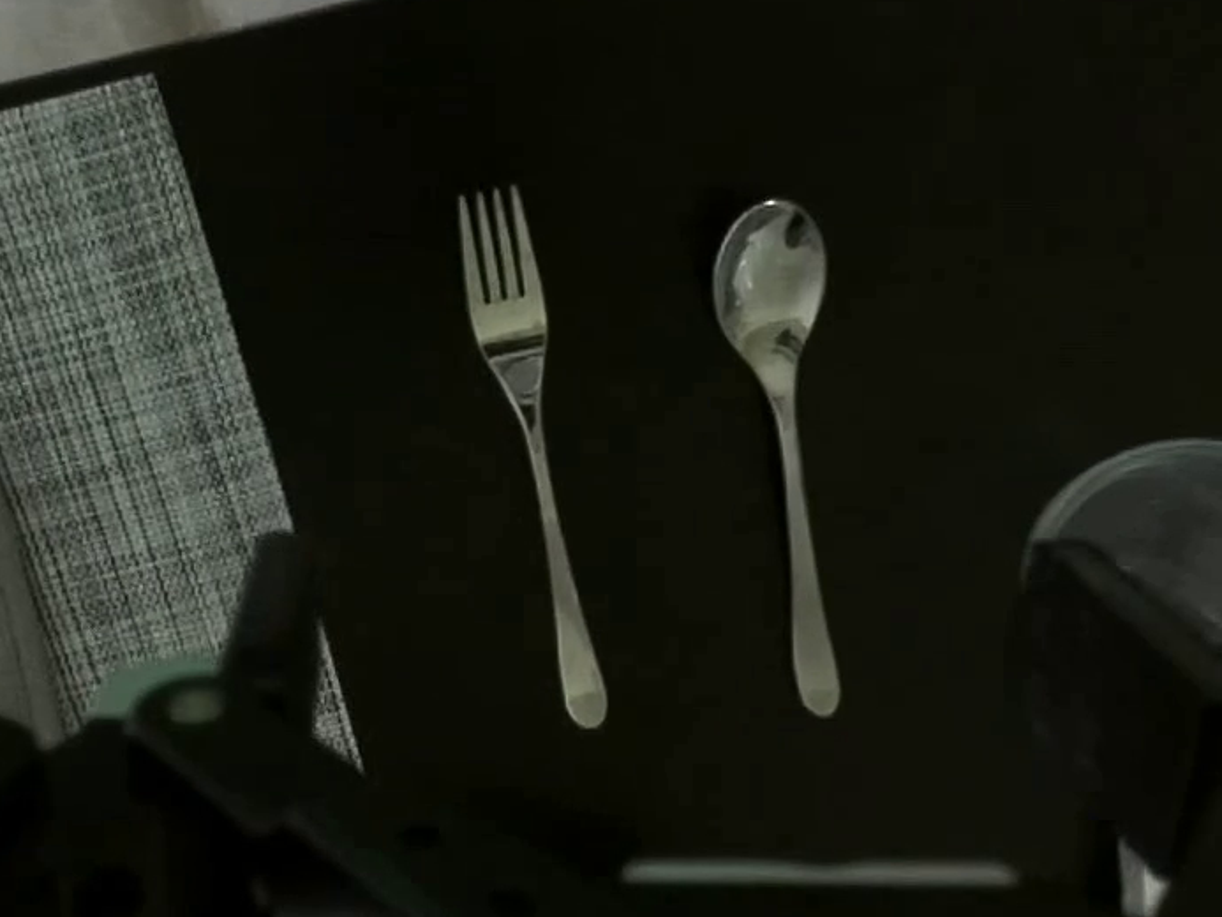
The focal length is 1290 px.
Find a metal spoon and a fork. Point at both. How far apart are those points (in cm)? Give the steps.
Metal spoon: pixel (774, 251), depth ≈ 37.1 cm
Fork: pixel (492, 233), depth ≈ 38.1 cm
Gap across the image ≈ 8.1 cm
Depth gap = 38.1 - 37.1 = 1.0 cm
Total distance = sqrt(gap across the image^2 + depth gap^2) = sqrt(8.1^2 + 1.0^2) = 8.2 cm
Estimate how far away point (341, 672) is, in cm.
42.4
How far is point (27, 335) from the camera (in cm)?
38.5
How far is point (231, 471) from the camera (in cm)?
40.2
